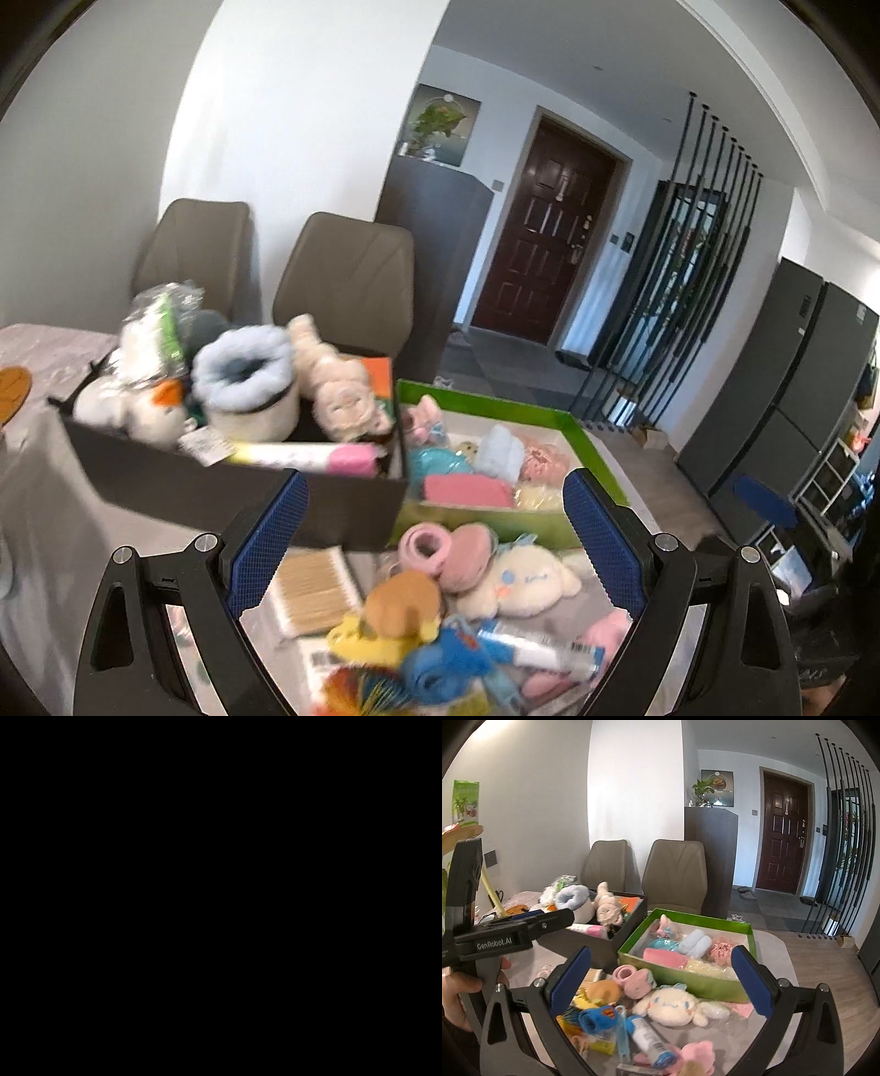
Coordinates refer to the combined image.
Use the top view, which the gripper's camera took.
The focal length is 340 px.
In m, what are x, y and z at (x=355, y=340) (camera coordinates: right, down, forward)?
(-0.276, -0.116, 1.112)

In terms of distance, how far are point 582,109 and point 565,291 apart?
175.0 centimetres

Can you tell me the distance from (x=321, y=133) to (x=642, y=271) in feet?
5.489

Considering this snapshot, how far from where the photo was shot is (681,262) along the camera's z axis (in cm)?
157.9

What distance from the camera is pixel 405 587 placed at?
218 mm

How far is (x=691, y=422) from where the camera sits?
6.375ft

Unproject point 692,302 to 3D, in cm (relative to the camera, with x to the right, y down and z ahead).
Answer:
(167.2, -47.0, 171.5)

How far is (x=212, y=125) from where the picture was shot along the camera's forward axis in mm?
730

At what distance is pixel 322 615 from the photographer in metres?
0.199

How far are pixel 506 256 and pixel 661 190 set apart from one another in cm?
172.0

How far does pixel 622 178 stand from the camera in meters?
2.343

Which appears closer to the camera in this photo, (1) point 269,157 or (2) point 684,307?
(1) point 269,157

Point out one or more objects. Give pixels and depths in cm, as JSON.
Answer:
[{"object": "black box", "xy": [241, 486], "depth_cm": 20.0}, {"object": "green box", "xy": [495, 519], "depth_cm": 27.5}]

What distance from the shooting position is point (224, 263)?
2.908ft

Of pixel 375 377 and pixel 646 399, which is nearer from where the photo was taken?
pixel 375 377

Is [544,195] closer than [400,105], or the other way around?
[400,105]

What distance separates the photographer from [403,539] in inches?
9.98

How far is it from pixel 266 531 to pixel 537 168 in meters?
3.031
